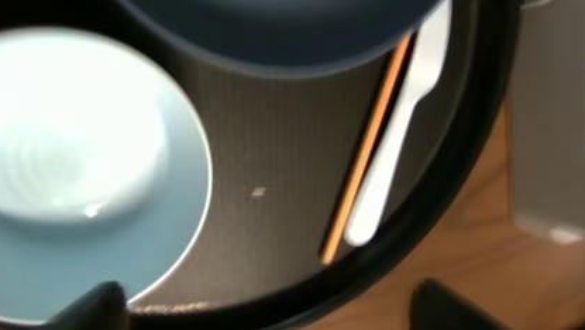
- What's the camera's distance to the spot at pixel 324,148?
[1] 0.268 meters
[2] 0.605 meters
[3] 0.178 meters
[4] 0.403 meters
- 1
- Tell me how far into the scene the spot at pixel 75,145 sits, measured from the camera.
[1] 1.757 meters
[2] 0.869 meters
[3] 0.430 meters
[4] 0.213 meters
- 4
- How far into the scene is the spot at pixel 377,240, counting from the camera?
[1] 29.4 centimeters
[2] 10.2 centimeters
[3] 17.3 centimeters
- 1
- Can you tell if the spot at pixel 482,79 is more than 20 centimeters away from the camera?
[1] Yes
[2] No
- 1
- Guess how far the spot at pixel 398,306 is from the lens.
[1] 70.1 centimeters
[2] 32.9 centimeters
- 2
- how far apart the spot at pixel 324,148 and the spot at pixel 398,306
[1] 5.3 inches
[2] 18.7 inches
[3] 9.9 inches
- 1
